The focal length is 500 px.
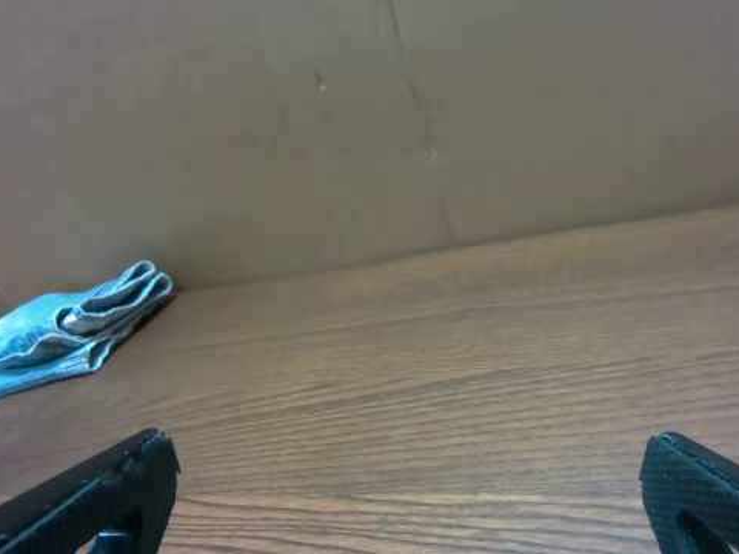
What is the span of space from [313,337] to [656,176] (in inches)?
16.63

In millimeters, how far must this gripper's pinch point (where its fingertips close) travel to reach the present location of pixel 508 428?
271

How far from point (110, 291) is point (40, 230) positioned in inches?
8.47

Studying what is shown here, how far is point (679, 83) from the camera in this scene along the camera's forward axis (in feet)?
1.584

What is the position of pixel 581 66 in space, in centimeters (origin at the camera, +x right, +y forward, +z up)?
(21.9, 49.7, 21.7)

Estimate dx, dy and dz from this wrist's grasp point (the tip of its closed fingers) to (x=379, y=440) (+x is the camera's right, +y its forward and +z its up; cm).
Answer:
(0.1, 27.7, -8.7)

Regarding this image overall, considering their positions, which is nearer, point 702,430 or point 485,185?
point 702,430

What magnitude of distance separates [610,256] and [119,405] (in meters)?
0.536

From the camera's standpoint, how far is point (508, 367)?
0.399 metres

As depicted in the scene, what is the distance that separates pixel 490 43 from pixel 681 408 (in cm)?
39.1

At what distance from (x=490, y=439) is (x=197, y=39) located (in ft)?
1.737

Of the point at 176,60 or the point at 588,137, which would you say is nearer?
the point at 588,137

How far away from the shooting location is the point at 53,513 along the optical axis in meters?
0.067

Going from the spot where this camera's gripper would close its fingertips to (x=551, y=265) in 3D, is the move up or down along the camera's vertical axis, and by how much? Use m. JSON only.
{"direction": "up", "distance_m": 0.047}

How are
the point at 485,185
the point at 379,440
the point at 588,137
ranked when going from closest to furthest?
the point at 379,440 < the point at 588,137 < the point at 485,185

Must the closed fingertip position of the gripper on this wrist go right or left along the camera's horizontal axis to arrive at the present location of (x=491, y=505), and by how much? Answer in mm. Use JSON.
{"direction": "right", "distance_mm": 66}

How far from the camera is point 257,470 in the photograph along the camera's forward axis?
0.385m

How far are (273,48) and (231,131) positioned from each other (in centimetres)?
12.0

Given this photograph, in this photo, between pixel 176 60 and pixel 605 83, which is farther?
pixel 176 60

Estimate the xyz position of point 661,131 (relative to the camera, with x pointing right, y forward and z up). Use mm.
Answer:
(314, 511, 157)

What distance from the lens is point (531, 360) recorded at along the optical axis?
0.396 metres

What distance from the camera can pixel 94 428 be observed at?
0.513 meters

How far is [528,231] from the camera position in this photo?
609 mm

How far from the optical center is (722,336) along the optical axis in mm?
352

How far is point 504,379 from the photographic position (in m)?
0.388

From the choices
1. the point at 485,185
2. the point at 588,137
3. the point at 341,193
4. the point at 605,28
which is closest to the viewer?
the point at 605,28

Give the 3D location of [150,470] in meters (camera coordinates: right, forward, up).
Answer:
(-0.038, 0.090, -0.034)
